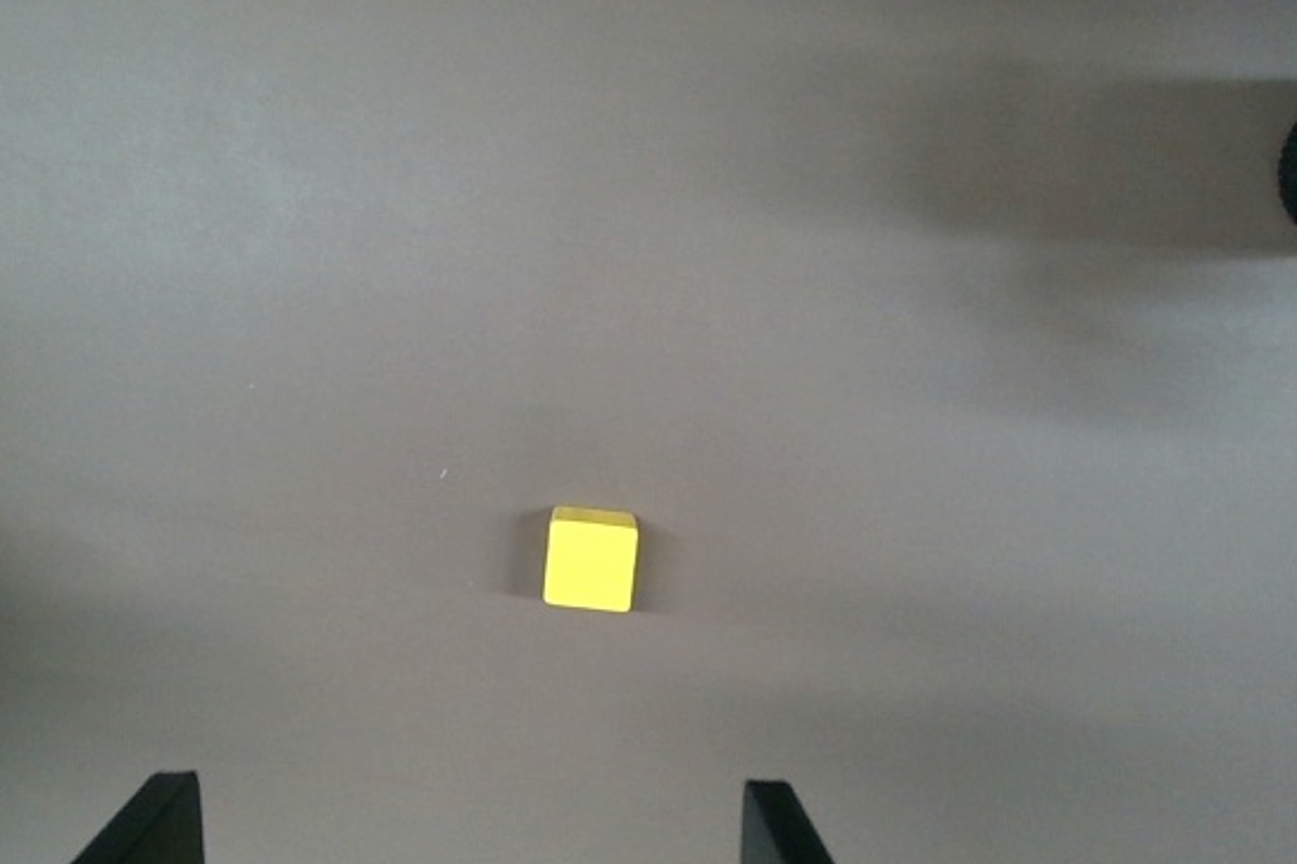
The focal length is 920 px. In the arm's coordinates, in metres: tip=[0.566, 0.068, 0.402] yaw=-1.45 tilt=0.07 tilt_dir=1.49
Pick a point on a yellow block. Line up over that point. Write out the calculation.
Yellow block: pixel (591, 548)
Spot straight below the gripper: (565, 498)
Offset right in the image: about 0.016 m
Offset up in the image: about -0.022 m
Image right, in the arm's axes = (cos(yaw), sin(yaw)) = (cos(-1.45), sin(-1.45)) = (0.121, -0.993)
Image up, in the arm's axes = (-sin(yaw), cos(yaw)) = (0.993, 0.121)
Move = offset right * image right + offset up * image up = 0.016 * (0.121, -0.993) + (-0.022) * (0.993, 0.121) = (-0.020, -0.019) m
Target = tip + move = (0.566, 0.068) + (-0.020, -0.019) = (0.546, 0.049) m
Length of the move = sqrt((-0.020)^2 + (-0.019)^2) = 0.028 m
Lined up before moving (within 0.02 m)? 0.028 >= 0.02, so no
